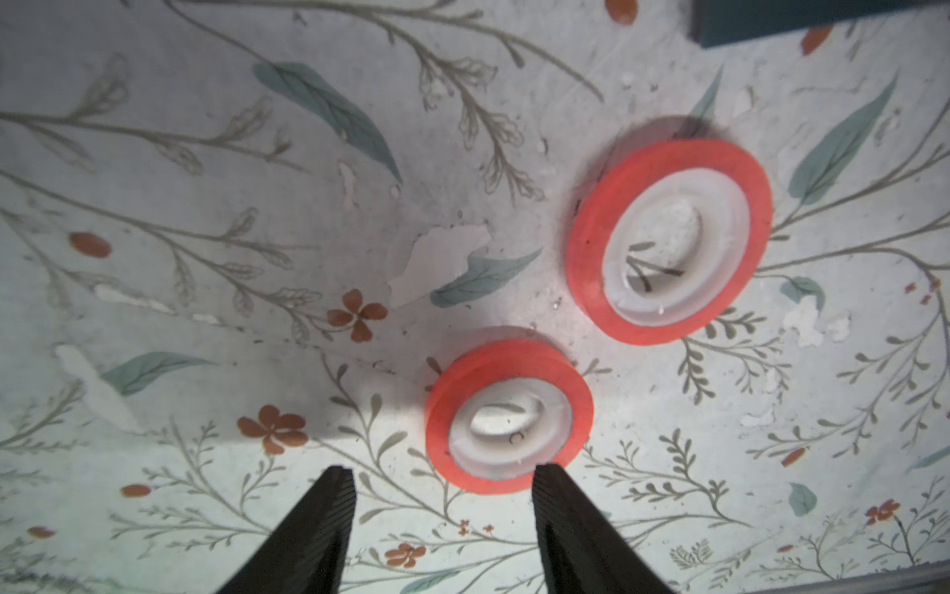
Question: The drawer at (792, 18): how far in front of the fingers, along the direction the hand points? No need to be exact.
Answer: I'd say 3 centimeters.

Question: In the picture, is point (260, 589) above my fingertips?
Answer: No.

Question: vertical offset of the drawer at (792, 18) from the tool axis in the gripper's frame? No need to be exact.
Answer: It's 11 centimeters up in the gripper's frame.

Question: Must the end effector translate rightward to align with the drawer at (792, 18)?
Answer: Yes.

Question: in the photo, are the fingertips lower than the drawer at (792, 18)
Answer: Yes.

